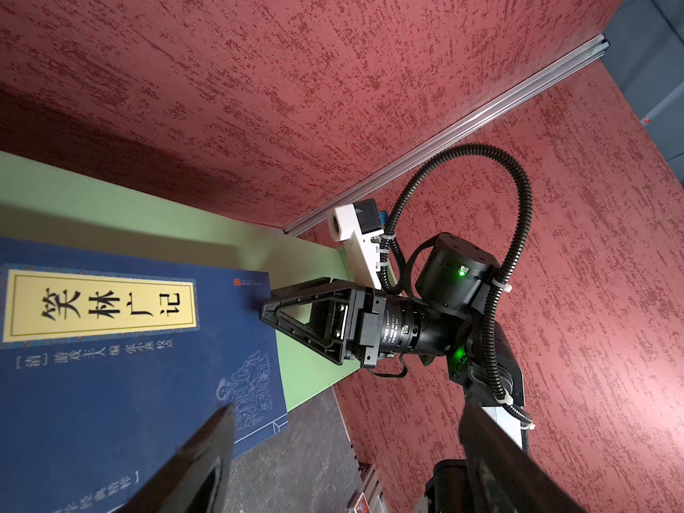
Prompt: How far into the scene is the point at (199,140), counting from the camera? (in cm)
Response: 47.8 centimetres

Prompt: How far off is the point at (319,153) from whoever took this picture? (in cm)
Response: 64.2 centimetres

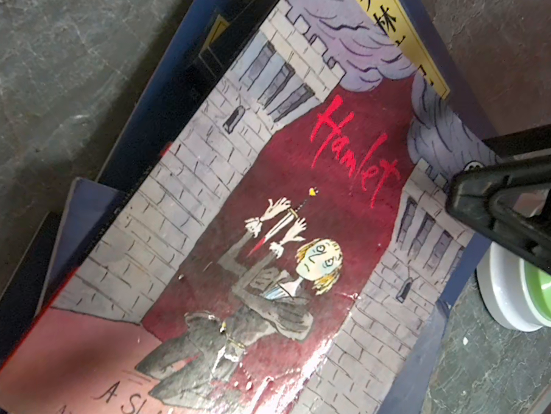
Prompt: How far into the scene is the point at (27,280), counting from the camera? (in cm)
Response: 13.6 centimetres

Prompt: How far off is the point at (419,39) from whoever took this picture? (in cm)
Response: 24.8 centimetres

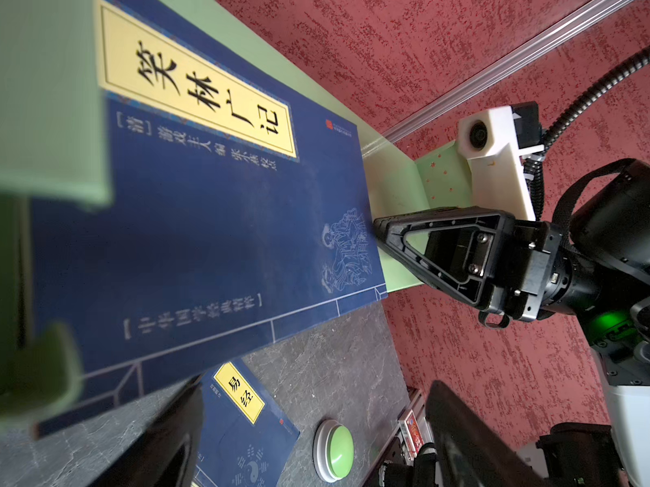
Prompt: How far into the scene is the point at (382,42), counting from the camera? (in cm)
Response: 50.7 centimetres

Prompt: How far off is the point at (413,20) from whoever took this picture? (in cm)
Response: 48.1 centimetres

